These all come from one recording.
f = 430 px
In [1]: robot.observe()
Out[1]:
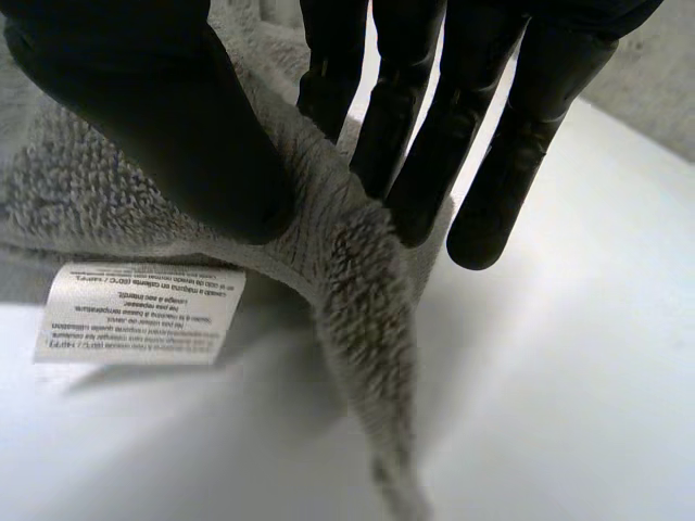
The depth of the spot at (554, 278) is 9.1 in.
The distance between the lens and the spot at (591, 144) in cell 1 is 16.8 in.
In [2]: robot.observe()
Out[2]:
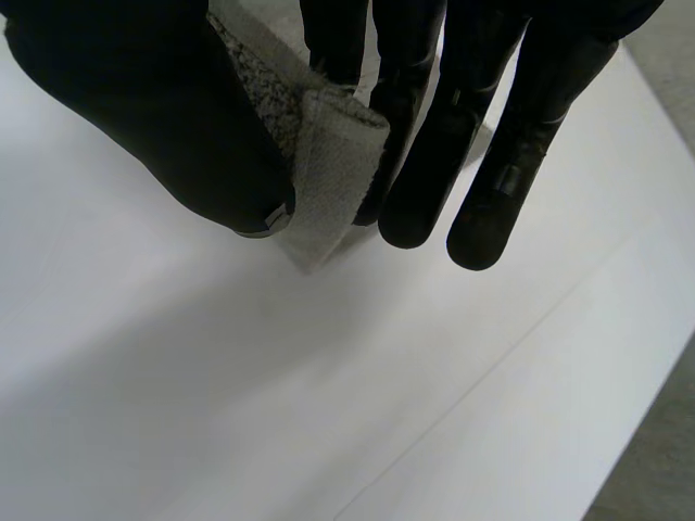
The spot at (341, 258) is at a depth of 11.4 in.
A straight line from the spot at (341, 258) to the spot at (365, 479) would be 5.6 in long.
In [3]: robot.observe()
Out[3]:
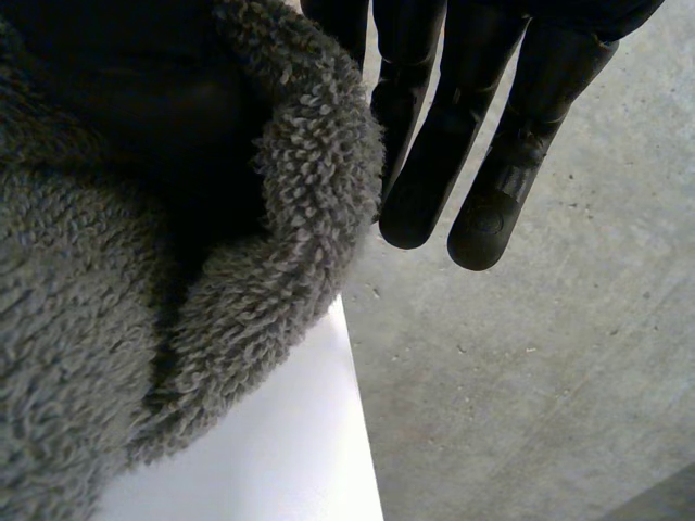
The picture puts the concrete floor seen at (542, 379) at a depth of 27.0 in.
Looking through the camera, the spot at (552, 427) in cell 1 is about 6.6 in away.
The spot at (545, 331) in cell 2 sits 14.0 in from the camera.
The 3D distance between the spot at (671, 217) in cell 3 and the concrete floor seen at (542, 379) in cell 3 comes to 11.9 in.
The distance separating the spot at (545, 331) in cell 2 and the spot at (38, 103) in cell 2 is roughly 15.3 in.
